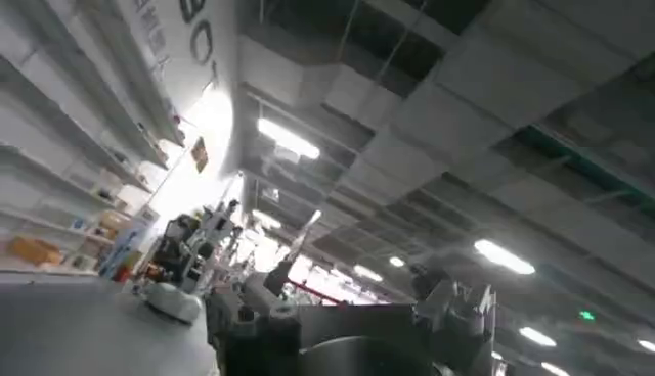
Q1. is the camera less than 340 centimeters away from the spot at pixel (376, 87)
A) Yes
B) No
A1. B) No

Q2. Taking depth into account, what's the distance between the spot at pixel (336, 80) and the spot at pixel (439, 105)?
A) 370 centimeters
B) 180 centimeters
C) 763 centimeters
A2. B) 180 centimeters

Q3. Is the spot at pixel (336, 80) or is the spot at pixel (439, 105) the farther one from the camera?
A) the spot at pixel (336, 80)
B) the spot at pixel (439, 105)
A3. A) the spot at pixel (336, 80)

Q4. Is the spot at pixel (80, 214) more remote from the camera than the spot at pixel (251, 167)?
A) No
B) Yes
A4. A) No

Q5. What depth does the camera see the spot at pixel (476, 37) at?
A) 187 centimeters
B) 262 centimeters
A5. B) 262 centimeters

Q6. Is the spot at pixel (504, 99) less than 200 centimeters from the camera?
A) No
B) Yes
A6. A) No

